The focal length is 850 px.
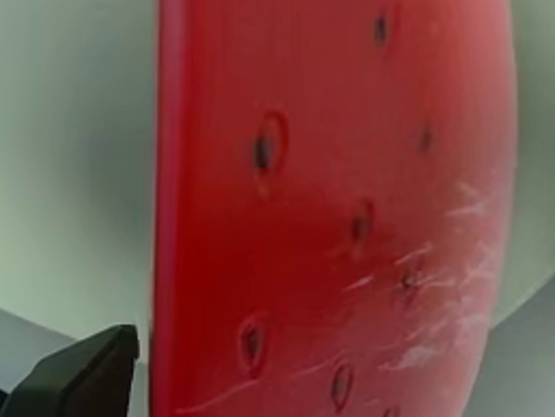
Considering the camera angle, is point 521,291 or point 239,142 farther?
point 521,291

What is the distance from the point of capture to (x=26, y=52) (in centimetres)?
15.7

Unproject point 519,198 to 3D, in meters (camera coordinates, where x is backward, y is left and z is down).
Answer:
(-0.132, -0.038, -0.001)

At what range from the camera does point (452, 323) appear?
12.2 cm

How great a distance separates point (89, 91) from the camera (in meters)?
0.155

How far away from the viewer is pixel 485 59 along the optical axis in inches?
4.46

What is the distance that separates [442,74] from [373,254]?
2.4 centimetres

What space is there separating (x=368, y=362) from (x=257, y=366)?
22 mm

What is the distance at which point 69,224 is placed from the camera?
166 mm

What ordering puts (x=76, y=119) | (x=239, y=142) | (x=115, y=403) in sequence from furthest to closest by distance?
(x=76, y=119) > (x=115, y=403) > (x=239, y=142)

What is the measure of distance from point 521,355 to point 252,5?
8.5cm

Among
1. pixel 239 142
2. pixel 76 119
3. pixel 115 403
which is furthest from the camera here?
pixel 76 119

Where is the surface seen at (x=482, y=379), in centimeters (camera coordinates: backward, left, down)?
(-14.4, -3.6, 3.0)

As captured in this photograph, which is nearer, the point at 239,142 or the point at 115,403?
the point at 239,142

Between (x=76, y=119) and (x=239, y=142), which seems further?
(x=76, y=119)

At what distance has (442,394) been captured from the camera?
4.91 inches

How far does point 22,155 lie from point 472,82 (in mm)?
91

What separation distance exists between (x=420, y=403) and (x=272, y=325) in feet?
0.129

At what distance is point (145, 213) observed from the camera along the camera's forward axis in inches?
6.26

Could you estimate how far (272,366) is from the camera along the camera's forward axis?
9.3 centimetres

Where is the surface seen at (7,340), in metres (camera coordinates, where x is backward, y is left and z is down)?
(-0.183, 0.058, 0.029)

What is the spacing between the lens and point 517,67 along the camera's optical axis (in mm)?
125
